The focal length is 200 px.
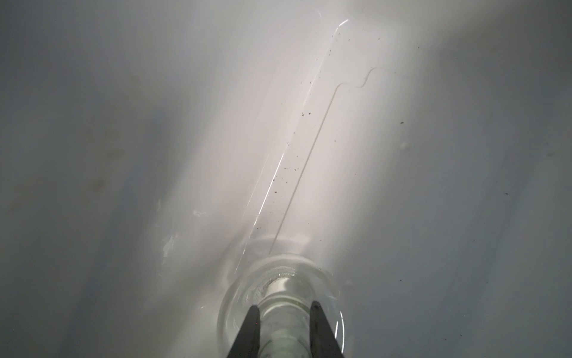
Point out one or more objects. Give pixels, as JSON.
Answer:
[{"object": "flask", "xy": [278, 279]}]

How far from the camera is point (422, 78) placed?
0.169 metres

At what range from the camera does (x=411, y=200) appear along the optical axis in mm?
164

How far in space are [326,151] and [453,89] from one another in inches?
4.54

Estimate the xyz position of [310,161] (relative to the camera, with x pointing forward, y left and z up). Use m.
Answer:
(0.171, -0.024, 0.024)

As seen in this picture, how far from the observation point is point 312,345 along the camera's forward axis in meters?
0.075

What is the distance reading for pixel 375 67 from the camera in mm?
172

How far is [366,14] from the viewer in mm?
173

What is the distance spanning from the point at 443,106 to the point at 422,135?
0.028 meters

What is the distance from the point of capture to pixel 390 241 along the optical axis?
0.534ft

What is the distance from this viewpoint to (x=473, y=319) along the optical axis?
15.5 cm

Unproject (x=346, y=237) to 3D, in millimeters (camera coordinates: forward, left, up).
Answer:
(166, -53, -35)

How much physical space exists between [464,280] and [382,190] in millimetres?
90

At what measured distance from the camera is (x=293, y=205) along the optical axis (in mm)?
171

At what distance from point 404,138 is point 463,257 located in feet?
0.325
